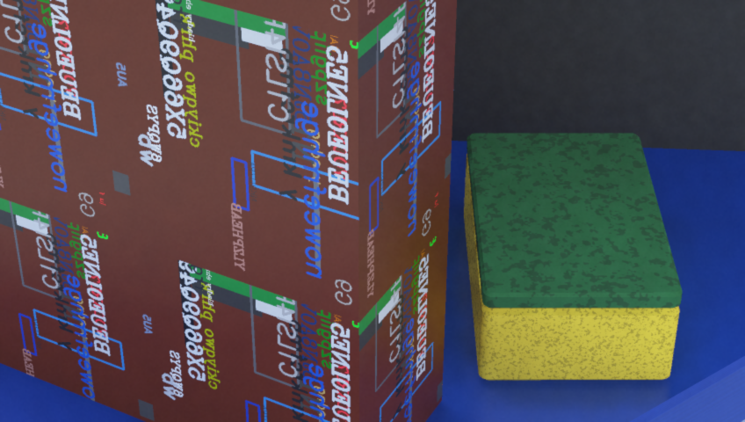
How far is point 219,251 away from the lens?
0.410m

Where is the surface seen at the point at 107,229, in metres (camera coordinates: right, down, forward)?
(-0.074, 0.005, 0.428)

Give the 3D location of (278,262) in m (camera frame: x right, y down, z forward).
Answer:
(-0.025, 0.013, 0.401)

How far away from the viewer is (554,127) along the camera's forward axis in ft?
1.944

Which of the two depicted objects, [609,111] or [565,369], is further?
[609,111]

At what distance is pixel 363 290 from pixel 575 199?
131 millimetres

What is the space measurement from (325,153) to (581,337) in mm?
134

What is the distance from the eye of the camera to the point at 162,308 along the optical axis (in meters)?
0.434

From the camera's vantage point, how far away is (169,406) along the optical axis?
456 mm

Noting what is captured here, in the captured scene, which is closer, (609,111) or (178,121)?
(178,121)

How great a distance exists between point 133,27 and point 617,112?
0.255 meters

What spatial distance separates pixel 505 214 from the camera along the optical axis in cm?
49.6

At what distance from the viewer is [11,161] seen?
0.434 meters

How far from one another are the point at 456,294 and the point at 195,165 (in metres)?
0.148

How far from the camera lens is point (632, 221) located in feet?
1.617

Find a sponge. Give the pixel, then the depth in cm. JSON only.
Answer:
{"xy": [567, 258], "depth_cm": 47.6}

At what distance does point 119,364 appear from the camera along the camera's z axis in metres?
0.458

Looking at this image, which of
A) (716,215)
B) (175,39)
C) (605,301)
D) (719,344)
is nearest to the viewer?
(175,39)
